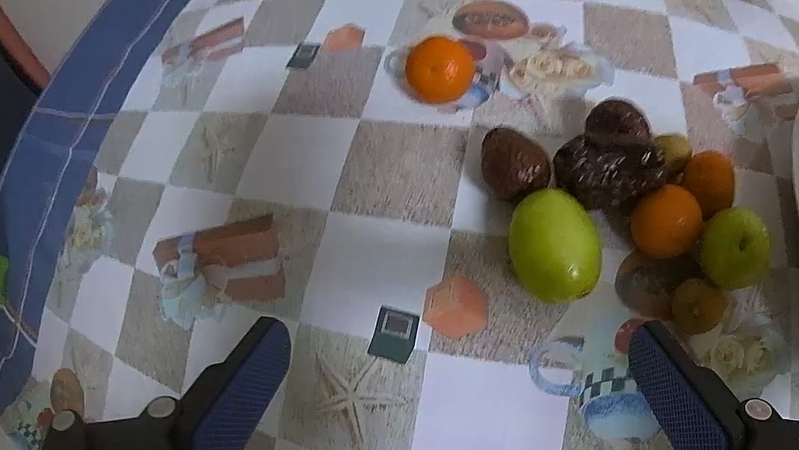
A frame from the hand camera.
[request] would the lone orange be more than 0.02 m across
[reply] yes
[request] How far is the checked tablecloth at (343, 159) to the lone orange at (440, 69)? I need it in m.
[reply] 0.074
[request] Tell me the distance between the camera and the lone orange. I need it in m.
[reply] 0.213
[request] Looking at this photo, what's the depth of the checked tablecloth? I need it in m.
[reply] 0.227
